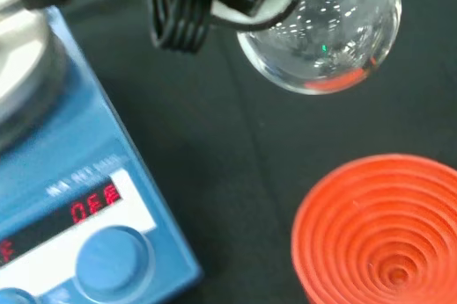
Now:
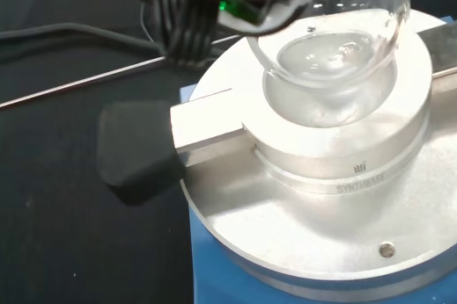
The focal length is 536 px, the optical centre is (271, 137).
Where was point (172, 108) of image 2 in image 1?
out of view
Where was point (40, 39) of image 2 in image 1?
out of view
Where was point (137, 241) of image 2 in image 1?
out of view
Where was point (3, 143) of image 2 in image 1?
out of view
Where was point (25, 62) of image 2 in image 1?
out of view
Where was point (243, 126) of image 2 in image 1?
out of view
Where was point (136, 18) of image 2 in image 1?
out of view
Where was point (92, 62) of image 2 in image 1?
out of view
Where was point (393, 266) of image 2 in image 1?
out of view
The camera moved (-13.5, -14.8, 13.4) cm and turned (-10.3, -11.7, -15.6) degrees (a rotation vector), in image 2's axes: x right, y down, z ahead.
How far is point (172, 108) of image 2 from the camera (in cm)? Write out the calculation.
Match in image 1: out of view, so can't triangulate
Estimated depth ~ 22.0 cm
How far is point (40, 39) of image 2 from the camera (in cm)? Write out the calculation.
Match in image 1: out of view, so can't triangulate
Estimated depth ~ 44.8 cm
